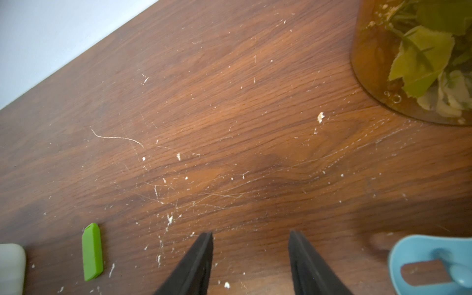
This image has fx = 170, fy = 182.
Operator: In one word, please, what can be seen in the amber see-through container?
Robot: Leaves
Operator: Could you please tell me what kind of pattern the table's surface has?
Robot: Brown wood grain
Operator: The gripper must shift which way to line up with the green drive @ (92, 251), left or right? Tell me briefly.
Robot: The green drive @ (92, 251)? left.
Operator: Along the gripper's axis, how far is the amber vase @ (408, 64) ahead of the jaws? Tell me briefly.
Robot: It's 6.8 centimetres.
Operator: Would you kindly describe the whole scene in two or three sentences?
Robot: A brown wooden surface, scattered with pale specks and scratches, is seen from above with two dark gripper fingers at the bottom edge. A small bright green object lies on the left, and a light blue object with an opening is at the lower right. An amber see-through container with green leaves stands in the upper right corner.
